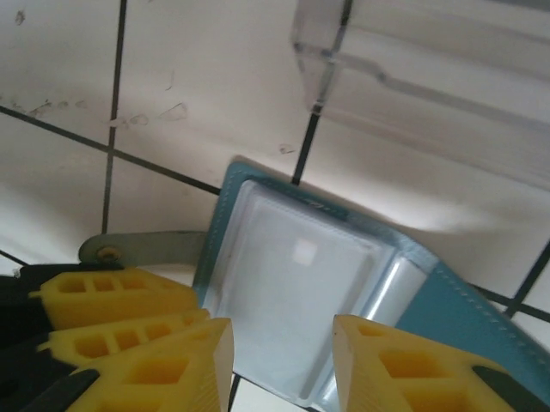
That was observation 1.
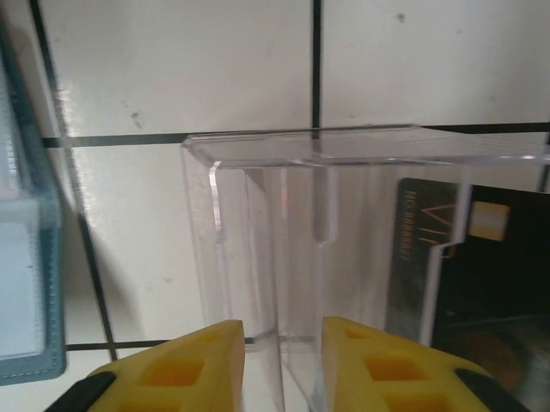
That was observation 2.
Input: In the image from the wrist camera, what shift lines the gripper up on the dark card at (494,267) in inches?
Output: right: 2.5 in, then up: 0.5 in
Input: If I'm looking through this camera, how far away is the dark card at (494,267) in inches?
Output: approximately 3.9 in
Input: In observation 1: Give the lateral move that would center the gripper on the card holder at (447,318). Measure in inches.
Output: right: 2.7 in
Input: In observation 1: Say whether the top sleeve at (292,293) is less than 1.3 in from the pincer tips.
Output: nope
